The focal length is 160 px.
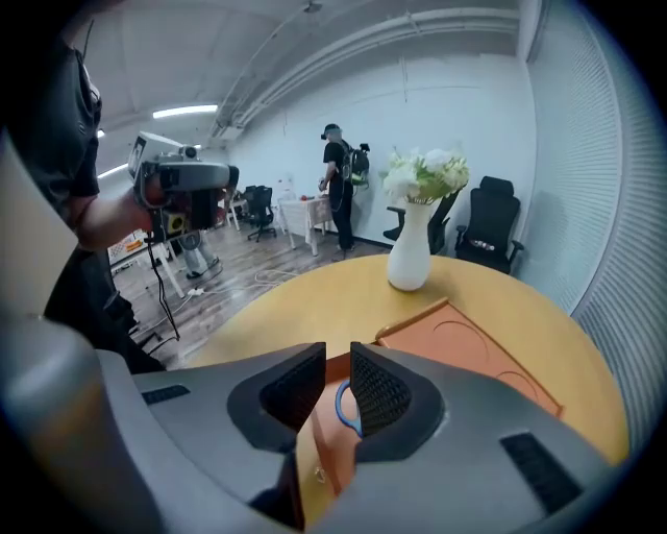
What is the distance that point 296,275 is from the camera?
1.818 metres

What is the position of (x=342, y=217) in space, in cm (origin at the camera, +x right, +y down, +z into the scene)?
(11.3, -65.7, 207.0)

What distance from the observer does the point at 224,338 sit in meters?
0.271

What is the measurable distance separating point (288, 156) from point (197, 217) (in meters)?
3.512

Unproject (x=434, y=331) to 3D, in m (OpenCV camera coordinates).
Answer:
(0.145, 0.095, 0.197)

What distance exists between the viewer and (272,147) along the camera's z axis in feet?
9.777

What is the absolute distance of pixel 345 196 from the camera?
1.919 metres

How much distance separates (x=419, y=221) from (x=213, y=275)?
2392 millimetres

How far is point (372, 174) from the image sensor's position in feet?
6.471

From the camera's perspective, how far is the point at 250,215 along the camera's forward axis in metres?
2.956

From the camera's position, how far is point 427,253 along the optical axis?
316mm

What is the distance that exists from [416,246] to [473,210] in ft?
5.389

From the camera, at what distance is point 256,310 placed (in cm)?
34.5

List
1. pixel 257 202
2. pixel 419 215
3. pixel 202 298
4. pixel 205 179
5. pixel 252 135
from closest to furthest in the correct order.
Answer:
1. pixel 205 179
2. pixel 419 215
3. pixel 202 298
4. pixel 257 202
5. pixel 252 135

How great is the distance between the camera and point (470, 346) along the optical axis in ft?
0.530

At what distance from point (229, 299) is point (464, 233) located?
256.2 cm

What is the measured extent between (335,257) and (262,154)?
11.382 feet

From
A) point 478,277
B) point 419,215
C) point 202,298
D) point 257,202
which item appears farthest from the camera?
point 257,202

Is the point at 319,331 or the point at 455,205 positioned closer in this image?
the point at 319,331

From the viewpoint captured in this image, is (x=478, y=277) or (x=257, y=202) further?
(x=257, y=202)

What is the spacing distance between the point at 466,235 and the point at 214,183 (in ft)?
6.510

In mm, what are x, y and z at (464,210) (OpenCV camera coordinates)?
(1437, -617, 1392)

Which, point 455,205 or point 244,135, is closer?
point 455,205
